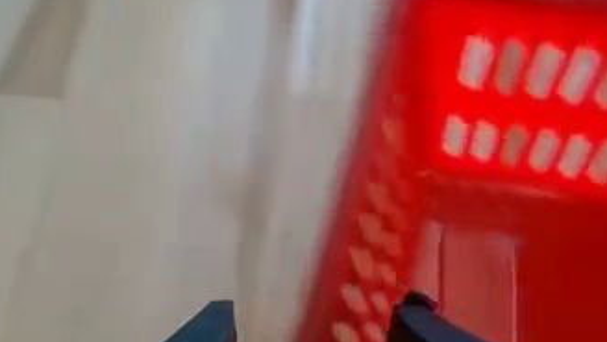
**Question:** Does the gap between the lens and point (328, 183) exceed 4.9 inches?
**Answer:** yes

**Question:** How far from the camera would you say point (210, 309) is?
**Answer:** 3.9 inches

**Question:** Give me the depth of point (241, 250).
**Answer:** 9.1 inches

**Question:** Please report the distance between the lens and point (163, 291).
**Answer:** 8.7 inches

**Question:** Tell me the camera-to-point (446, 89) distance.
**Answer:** 8.6 inches

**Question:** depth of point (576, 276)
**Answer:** 9.2 inches

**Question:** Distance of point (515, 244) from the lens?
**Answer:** 9.3 inches

